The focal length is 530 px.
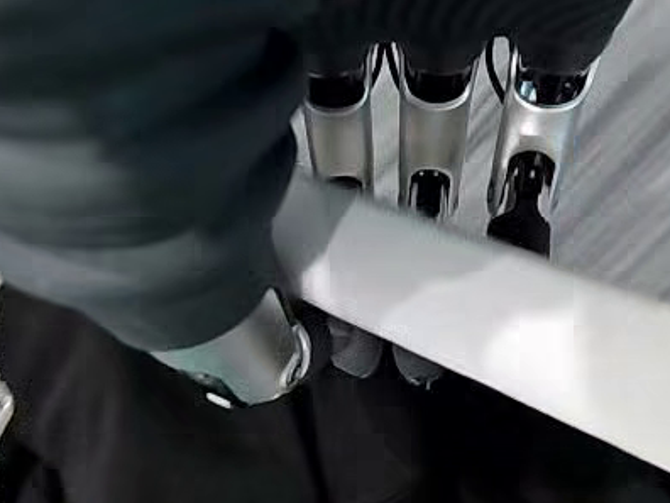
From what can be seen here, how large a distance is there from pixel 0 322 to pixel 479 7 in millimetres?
230

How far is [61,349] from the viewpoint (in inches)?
7.70

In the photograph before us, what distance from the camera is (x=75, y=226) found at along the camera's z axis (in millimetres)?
57

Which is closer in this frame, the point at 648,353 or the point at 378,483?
the point at 648,353

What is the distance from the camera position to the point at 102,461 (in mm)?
171

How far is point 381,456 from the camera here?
149 millimetres

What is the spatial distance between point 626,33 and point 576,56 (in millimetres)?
643

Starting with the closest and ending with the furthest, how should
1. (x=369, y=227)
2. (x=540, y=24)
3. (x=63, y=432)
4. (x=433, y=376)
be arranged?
(x=540, y=24), (x=369, y=227), (x=433, y=376), (x=63, y=432)

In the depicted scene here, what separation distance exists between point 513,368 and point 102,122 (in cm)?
7.2

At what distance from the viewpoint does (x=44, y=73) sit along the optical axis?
0.146ft

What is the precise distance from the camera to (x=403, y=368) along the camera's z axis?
0.14m

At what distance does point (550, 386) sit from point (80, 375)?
0.529 ft

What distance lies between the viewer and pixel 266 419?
0.17m

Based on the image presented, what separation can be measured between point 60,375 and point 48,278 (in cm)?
15.0

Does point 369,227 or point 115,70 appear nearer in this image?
point 115,70

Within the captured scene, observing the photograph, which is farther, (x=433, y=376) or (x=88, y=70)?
(x=433, y=376)

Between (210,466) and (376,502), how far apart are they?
54mm

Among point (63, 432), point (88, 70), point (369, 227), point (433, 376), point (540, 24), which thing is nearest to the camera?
point (88, 70)

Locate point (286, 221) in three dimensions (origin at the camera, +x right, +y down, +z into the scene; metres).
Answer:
(-0.010, -0.006, 0.111)

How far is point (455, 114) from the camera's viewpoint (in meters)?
0.12

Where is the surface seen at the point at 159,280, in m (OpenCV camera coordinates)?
(-0.021, 0.004, 0.066)

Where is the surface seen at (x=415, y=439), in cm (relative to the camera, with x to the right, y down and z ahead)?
(2.4, 5.5, 15.1)

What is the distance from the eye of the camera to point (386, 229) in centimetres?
10.2
